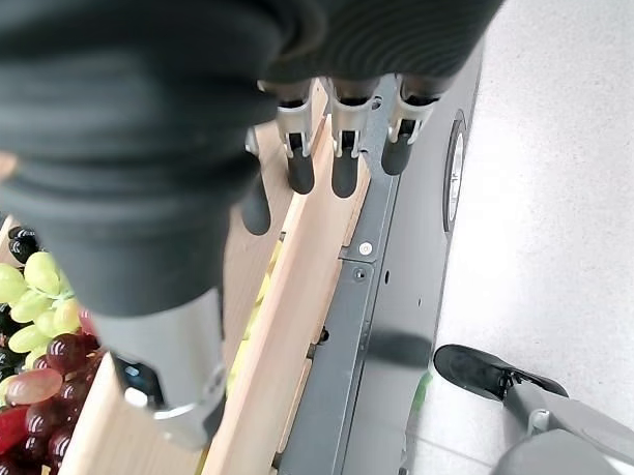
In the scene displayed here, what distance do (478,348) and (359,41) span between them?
26.34 inches

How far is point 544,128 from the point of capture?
0.69 m

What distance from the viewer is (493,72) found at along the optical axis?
75.7cm

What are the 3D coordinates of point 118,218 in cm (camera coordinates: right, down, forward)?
(-3.0, -0.3, 4.8)

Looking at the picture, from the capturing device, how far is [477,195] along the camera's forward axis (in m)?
0.69

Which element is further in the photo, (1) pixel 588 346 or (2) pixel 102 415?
(1) pixel 588 346

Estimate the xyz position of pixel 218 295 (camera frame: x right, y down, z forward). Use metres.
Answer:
(-0.021, 0.012, 0.069)

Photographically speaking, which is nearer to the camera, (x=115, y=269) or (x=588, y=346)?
(x=115, y=269)

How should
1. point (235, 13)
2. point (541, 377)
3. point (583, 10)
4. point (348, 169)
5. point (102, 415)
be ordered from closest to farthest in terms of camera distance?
1. point (235, 13)
2. point (102, 415)
3. point (348, 169)
4. point (541, 377)
5. point (583, 10)

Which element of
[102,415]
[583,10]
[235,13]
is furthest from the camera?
[583,10]

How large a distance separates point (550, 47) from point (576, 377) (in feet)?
2.18

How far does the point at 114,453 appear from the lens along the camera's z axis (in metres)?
0.10

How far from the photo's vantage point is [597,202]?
62.6 cm

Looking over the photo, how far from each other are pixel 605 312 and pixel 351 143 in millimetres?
661

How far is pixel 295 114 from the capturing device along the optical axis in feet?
0.46

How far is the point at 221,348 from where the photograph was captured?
0.248 feet

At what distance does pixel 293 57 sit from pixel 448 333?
0.66 metres

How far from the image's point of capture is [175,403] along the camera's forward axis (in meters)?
0.07

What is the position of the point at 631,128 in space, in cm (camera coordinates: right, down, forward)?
(58.6, -20.2, 64.0)

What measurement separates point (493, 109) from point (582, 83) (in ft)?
0.54

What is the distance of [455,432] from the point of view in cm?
58.7
